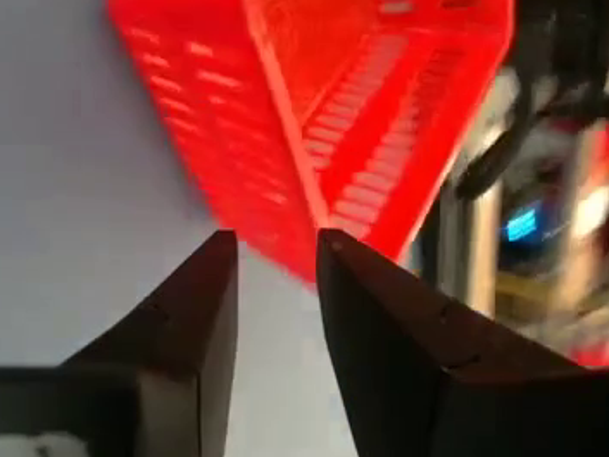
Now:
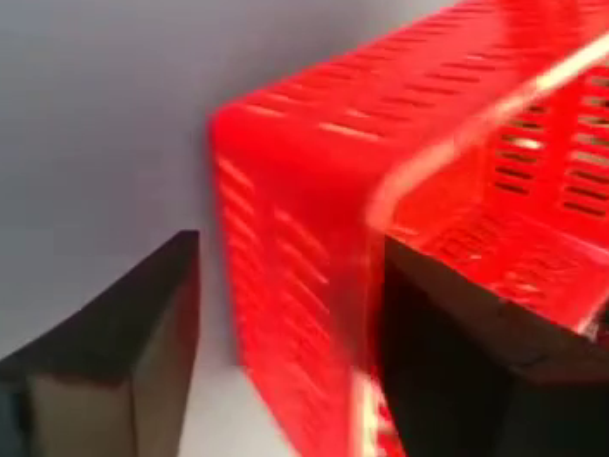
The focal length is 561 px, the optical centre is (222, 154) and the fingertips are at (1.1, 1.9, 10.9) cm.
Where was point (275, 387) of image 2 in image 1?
[242, 216]
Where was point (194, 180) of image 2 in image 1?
[107, 59]
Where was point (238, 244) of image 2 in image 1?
[167, 100]
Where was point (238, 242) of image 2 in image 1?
[166, 98]
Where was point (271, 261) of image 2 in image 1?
[198, 97]
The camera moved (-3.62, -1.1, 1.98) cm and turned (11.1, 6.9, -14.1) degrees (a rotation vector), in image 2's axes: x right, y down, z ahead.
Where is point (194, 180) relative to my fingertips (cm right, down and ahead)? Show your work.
In image 1: (107, 59)
Lens distortion: small
Corrected for the turn = (107, 59) rotated by (-11.1, -6.9, 14.1) degrees = (52, 133)
Shift in x = 52 - 194 = -142 px
Pixels from centre = 52 - 222 = -170 px
Depth = (focal length * move right - pixels from centre * move ahead) / shift = (561 * (-3.62) - (-170) * 1.98) / (-142) = (-2030.82 - (-336.6)) / (-142) = -1694.22 / (-142) = 11.9 cm
Right of the camera = (x - centre x) * depth / focal length = (194 - 222) * 11.9 / 561 = -0.6 cm
Down from the camera = (y - centre y) * depth / focal length = (180 - 154) * 11.9 / 561 = 0.6 cm
Offset = (right, down, depth) - fingertips = (-0.6, 0.6, 11.9) - (1.1, 1.9, 10.9) = (-1.7, -1.3, 1.0) cm
Would the fingertips close on that exact spot? maybe
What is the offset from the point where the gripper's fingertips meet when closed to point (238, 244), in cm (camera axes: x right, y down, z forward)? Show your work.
In image 1: (167, 100)
Lens distortion: small
Corrected for the turn = (167, 100) rotated by (-11.1, -6.9, 14.1) degrees = (100, 188)
Shift in x = 100 - 238 = -138 px
Pixels from centre = 100 - 222 = -122 px
Depth = (focal length * move right - pixels from centre * move ahead) / shift = (561 * (-3.62) - (-122) * 1.98) / (-138) = (-2030.82 - (-241.56)) / (-138) = -1789.26 / (-138) = 13.0 cm
Right of the camera = (x - centre x) * depth / focal length = (238 - 222) * 13.0 / 561 = 0.4 cm
Down from the camera = (y - centre y) * depth / focal length = (244 - 154) * 13.0 / 561 = 2.1 cm
Offset = (right, down, depth) - fingertips = (0.4, 2.1, 13.0) - (1.1, 1.9, 10.9) = (-0.7, 0.2, 2.1) cm
Would the fingertips close on that exact spot? no
